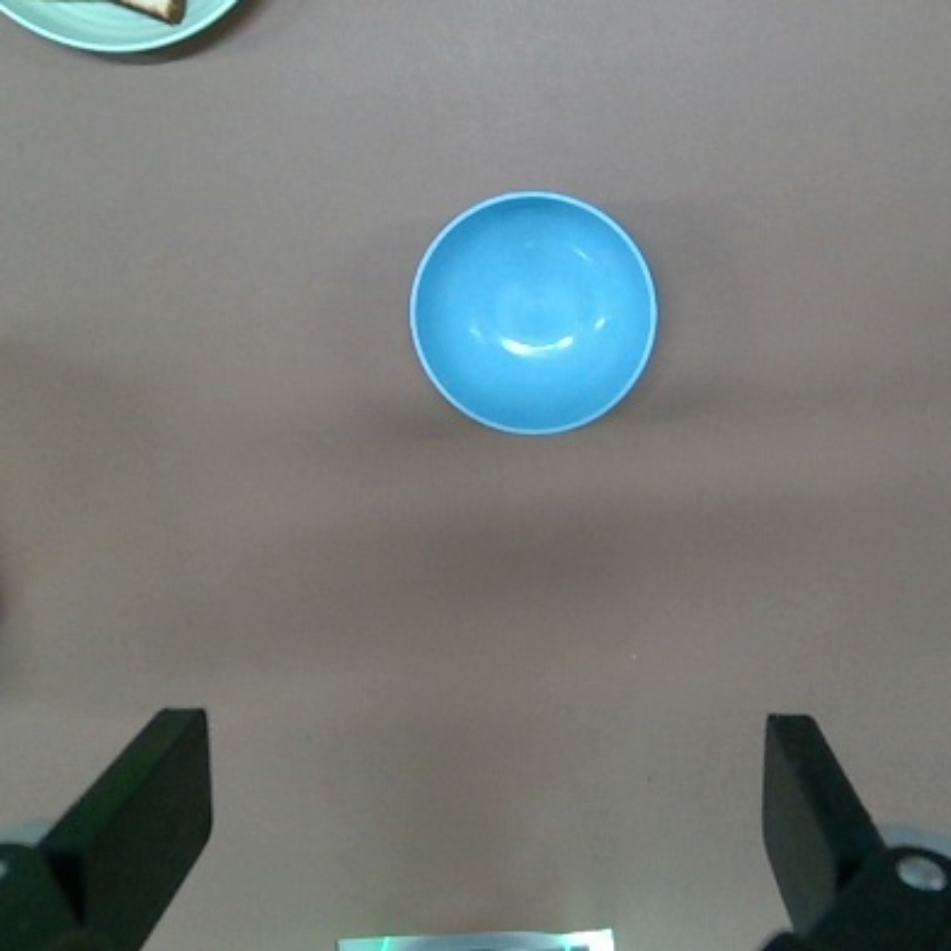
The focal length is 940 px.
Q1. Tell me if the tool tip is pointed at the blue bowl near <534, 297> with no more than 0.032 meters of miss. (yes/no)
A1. No

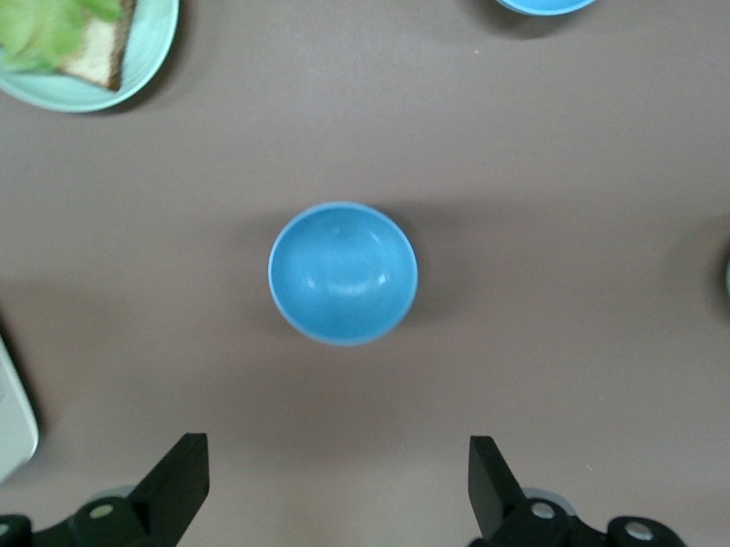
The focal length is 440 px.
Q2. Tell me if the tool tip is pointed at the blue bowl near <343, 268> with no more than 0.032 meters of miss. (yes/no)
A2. No

